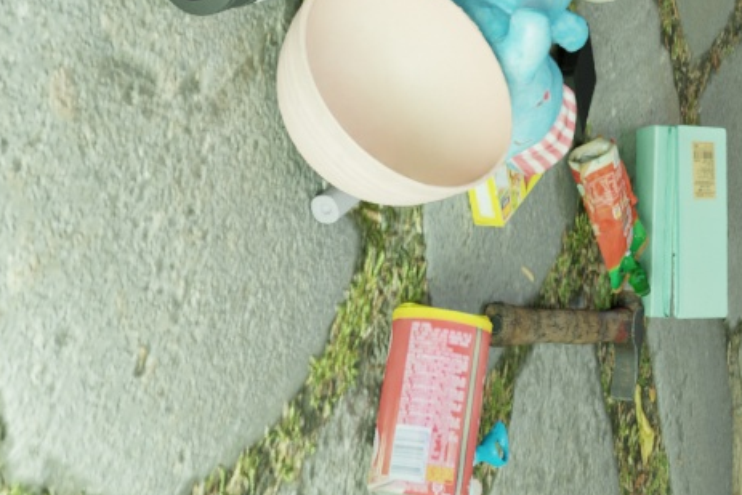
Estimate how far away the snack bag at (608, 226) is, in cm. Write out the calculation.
Opposite edges: (589, 141), (643, 297)
Real span across the line of sight ≈ 14.8 cm
Span in the image = sqrt((643 - 589)^2 + (297 - 141)^2) = 165 px
Focal length ≈ 1470 px
Distance = focal length * real span / span in the image = 1470 * 14.8 / 165 = 131.9 cm
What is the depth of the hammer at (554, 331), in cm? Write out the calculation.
Opposite edges: (490, 344), (641, 344)
Real span across the line of sight ≈ 12.9 cm
Span in the image = 641 - 490 = 151 px
Distance = focal length * real span / span in the image = 1470 * 12.9 / 151 = 125.6 cm
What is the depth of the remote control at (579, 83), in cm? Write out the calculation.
Opposite edges: (562, 49), (584, 142)
Real span across the line of sight ≈ 8.3 cm
Span in the image = sqrt((584 - 562)^2 + (142 - 49)^2) = 96 px
Distance = focal length * real span / span in the image = 1470 * 8.3 / 96 = 127.1 cm
